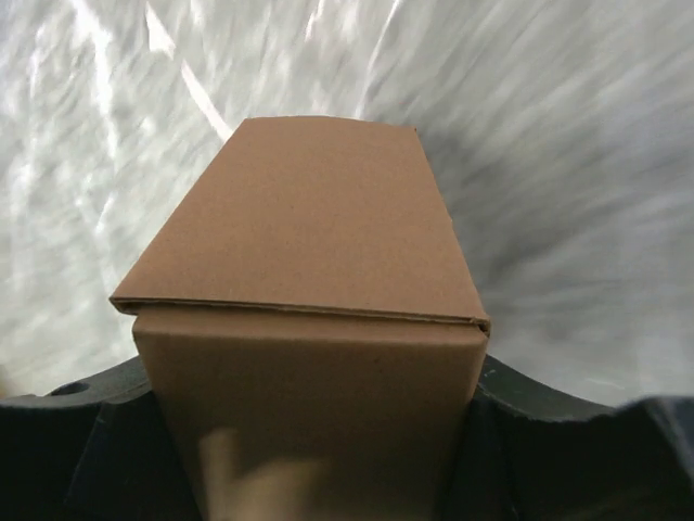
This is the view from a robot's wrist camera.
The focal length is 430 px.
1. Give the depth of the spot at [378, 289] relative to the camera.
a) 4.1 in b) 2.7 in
b
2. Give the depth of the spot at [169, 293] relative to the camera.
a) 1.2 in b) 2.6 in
b
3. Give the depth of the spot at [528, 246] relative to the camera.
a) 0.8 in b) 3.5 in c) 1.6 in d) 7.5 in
d
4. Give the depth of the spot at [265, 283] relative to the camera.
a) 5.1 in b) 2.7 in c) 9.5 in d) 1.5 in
b
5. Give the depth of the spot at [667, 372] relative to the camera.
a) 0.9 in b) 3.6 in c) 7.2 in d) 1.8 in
c
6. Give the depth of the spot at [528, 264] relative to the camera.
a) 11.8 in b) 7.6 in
b
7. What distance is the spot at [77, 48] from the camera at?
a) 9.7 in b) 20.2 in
a
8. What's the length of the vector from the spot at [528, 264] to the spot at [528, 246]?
0.3 in
